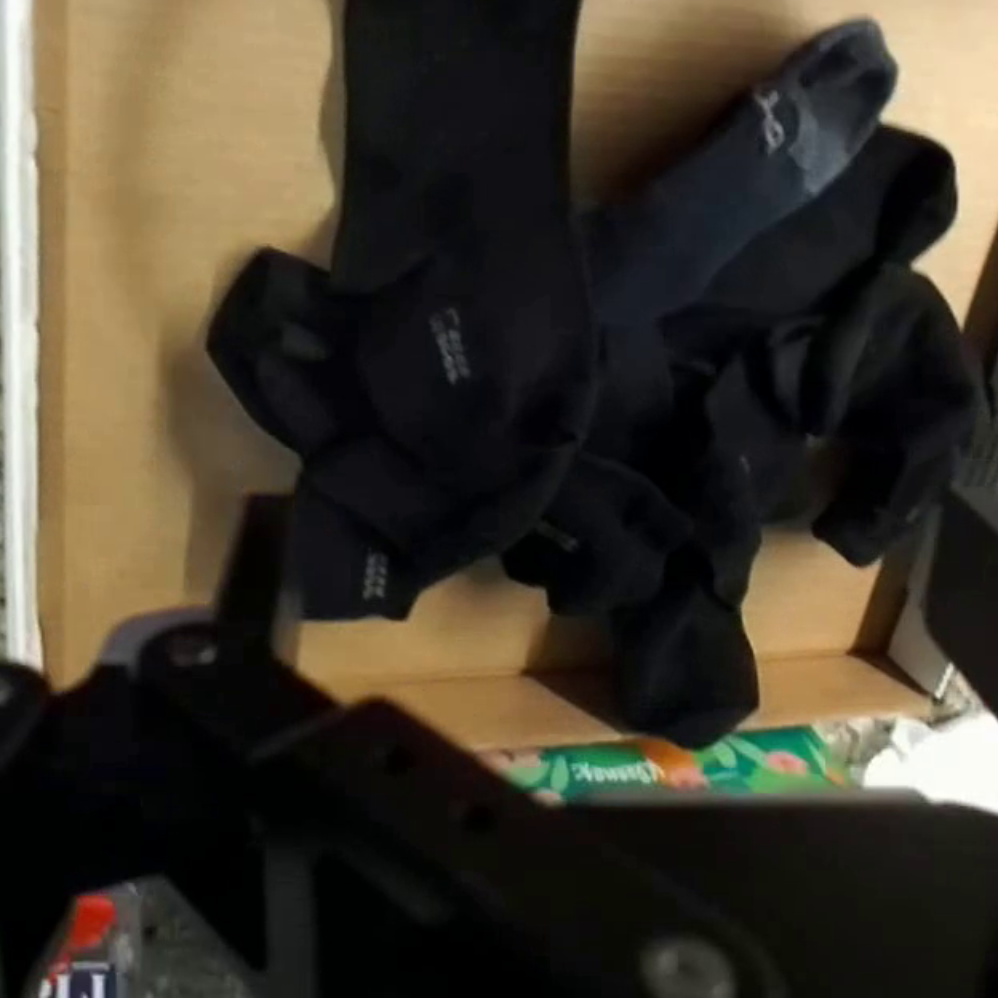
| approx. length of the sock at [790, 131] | 13 cm |
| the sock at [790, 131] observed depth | 40 cm |
